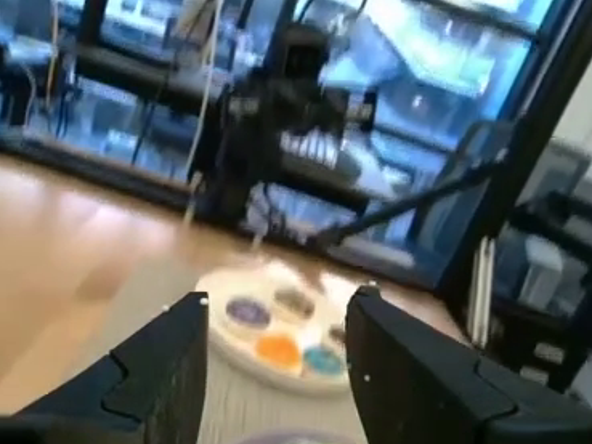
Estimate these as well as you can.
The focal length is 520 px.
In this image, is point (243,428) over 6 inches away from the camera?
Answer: Yes
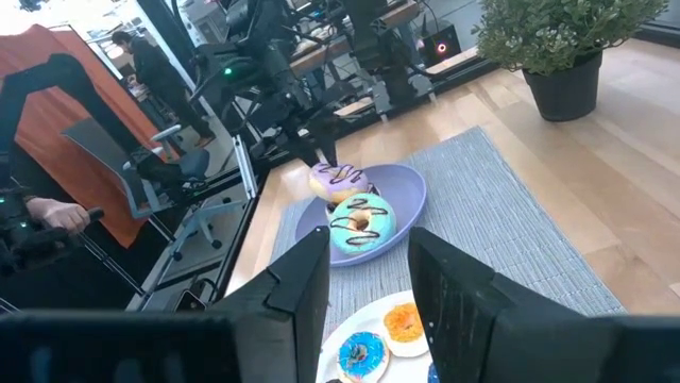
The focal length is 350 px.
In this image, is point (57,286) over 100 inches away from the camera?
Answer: No
